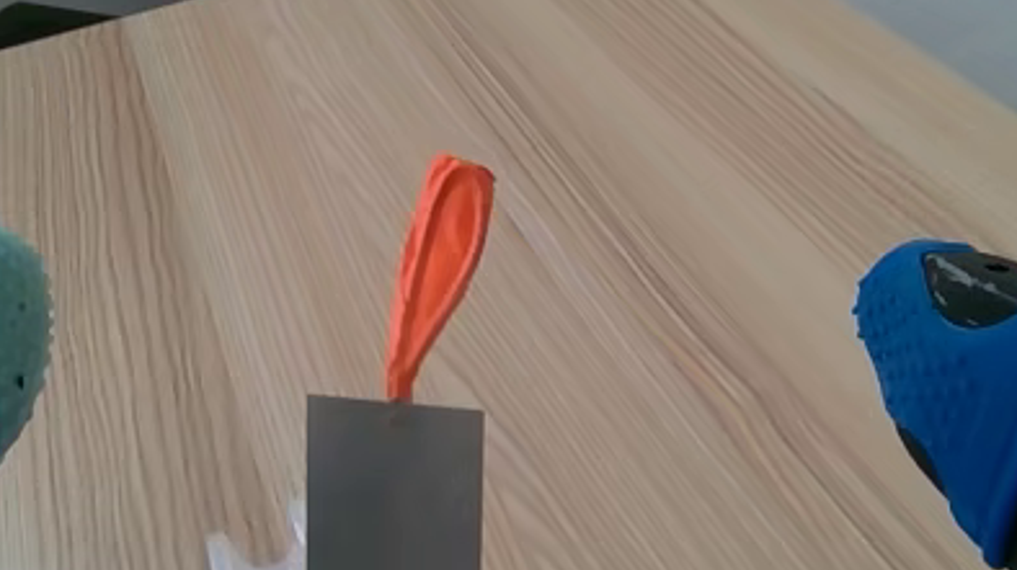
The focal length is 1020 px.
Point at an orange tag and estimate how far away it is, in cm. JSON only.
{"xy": [458, 199], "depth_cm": 23.5}
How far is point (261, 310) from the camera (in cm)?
44.1
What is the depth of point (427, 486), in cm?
23.2
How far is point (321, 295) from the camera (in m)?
0.45
